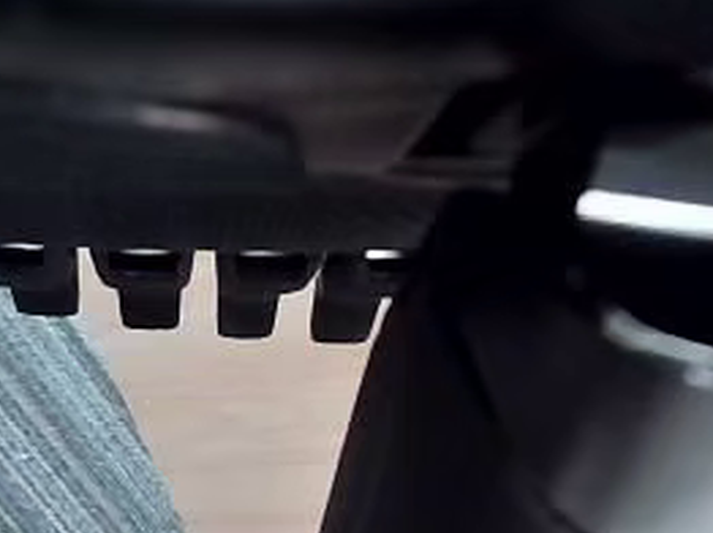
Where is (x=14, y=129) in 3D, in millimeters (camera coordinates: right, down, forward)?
(-22, -9, 52)

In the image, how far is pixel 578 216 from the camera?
0.181ft

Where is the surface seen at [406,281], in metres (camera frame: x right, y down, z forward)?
(0.004, 0.001, 0.063)

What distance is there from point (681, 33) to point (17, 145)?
0.040m

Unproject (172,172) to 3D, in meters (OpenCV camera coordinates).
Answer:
(-0.013, -0.007, 0.058)

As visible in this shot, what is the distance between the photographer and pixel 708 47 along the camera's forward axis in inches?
2.05

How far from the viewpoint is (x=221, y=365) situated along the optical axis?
0.495 meters

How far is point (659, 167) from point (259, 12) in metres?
0.027

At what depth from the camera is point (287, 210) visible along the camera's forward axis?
2.58 inches

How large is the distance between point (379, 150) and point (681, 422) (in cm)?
2.4

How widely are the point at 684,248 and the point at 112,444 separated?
2.097ft

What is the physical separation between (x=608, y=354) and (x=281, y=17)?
2.6 centimetres

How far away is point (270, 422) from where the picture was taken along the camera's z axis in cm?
48.6

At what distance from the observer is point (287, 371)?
45.9 centimetres

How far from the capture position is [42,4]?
0.044m

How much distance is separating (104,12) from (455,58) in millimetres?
20

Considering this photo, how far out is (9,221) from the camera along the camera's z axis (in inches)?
2.74

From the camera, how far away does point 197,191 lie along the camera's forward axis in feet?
0.204
